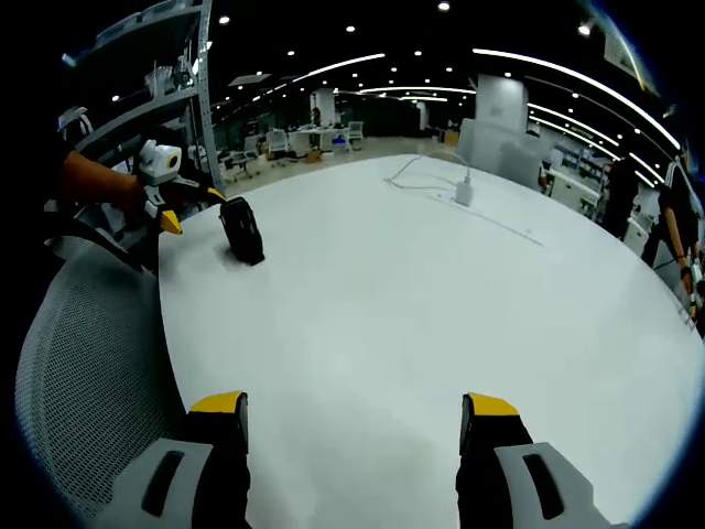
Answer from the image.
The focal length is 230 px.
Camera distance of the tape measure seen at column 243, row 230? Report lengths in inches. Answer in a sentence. From the viewpoint of this photo, the tape measure seen at column 243, row 230 is 12.1 in away.
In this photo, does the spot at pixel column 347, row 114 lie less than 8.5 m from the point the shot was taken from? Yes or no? yes
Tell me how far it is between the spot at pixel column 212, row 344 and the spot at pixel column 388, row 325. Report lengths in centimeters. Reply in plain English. Straight-line distance, the spot at pixel column 212, row 344 to the spot at pixel column 388, row 325: 18.3 cm.
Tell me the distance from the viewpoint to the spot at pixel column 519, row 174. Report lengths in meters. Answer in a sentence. The spot at pixel column 519, row 174 appears at a camera distance of 0.793 m.
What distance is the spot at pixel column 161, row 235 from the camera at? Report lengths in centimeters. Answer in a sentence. Looking through the camera, the spot at pixel column 161, row 235 is about 42.6 cm away.
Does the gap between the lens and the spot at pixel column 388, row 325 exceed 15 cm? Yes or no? yes
